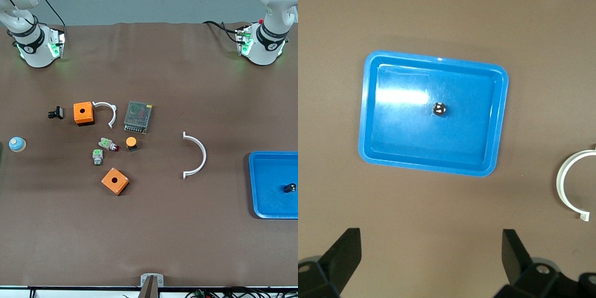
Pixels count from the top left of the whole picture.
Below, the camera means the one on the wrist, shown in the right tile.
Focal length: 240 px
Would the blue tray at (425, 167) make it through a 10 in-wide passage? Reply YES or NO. NO
